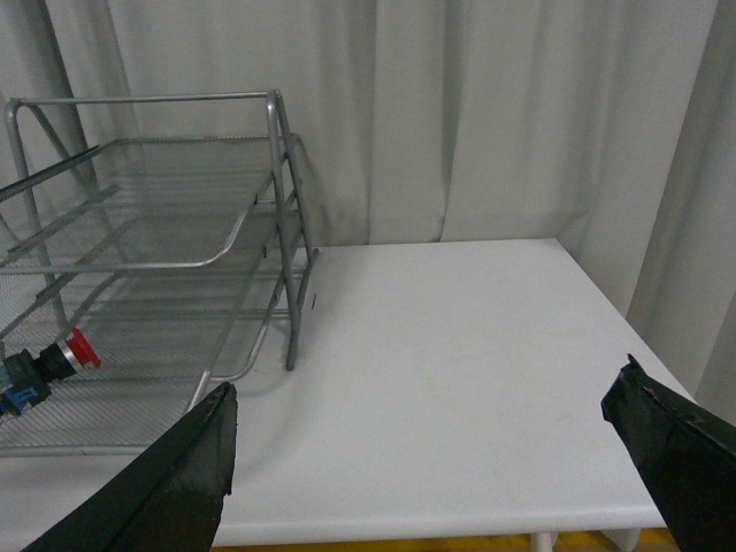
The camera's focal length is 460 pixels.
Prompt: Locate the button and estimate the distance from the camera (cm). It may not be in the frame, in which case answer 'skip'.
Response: [46, 362], 35.0 cm

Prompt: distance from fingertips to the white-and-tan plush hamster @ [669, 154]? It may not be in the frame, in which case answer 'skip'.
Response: skip

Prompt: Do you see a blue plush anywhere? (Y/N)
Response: N.

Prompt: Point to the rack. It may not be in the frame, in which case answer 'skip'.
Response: [282, 230]

